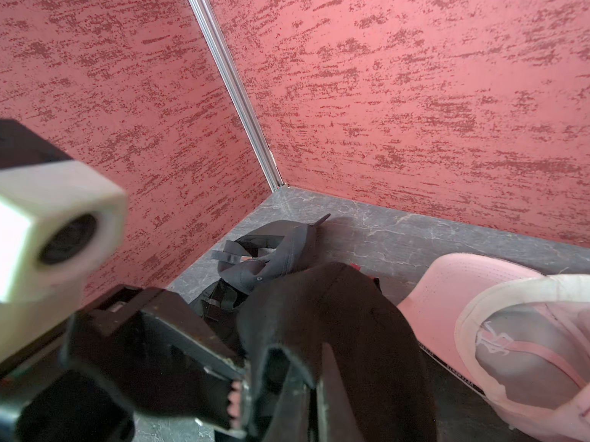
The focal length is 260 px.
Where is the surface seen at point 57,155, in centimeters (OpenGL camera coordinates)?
(-7.5, 2.0, -8.7)

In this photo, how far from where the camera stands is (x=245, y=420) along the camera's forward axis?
132mm

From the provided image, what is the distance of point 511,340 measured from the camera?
304 millimetres

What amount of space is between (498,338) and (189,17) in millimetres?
843

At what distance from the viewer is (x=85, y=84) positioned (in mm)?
534

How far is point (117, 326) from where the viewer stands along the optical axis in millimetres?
125

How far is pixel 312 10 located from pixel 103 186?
19.44 inches

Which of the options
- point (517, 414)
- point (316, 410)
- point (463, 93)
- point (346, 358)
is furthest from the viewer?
point (463, 93)

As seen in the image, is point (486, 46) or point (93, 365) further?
point (486, 46)

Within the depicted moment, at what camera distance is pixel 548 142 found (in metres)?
0.317

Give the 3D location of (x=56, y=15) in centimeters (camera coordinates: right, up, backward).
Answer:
(-42.7, 34.5, -48.8)

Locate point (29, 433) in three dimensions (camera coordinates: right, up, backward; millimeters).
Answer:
(-89, -67, -96)

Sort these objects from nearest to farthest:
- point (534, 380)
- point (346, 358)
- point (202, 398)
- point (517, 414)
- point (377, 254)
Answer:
point (346, 358) → point (202, 398) → point (517, 414) → point (534, 380) → point (377, 254)

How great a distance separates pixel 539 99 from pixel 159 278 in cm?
83.6

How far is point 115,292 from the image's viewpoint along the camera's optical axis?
153 mm

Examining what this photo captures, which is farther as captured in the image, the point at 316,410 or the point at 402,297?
the point at 402,297

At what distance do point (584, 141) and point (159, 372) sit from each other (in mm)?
487

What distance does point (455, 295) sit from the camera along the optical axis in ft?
1.184

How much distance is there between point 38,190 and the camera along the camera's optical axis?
0.078 meters

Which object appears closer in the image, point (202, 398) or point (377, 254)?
point (202, 398)

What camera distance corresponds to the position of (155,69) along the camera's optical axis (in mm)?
603

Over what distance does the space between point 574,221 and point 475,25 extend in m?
0.302

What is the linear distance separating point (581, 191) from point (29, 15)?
90.9 cm
